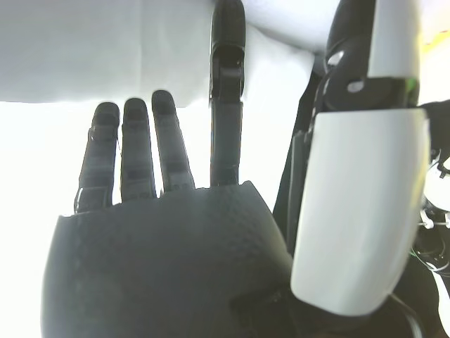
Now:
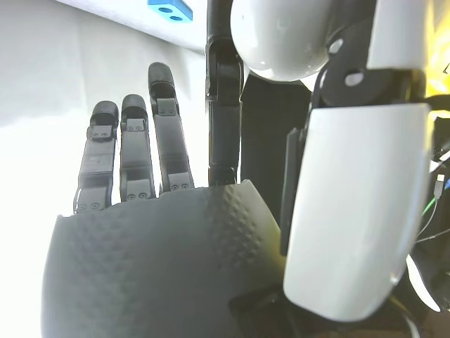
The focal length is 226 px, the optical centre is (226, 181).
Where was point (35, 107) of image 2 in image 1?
[83, 95]
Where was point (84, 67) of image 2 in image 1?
[144, 52]
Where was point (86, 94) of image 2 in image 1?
[142, 84]
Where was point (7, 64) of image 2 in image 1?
[57, 40]
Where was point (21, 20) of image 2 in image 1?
out of view
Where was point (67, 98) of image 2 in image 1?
[120, 87]
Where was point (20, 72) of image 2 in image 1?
[71, 51]
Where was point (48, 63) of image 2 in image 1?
[104, 43]
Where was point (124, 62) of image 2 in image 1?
[188, 50]
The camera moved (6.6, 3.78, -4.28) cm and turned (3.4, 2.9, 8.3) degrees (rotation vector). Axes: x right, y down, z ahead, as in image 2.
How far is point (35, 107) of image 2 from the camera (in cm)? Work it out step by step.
Match in image 1: (83, 95)
Lens distortion: too large to triangulate
Estimated depth ≈ 25.2 cm
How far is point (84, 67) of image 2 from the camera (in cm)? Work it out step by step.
Match in image 1: (144, 52)
Lens distortion: too large to triangulate
Estimated depth ≈ 27.7 cm
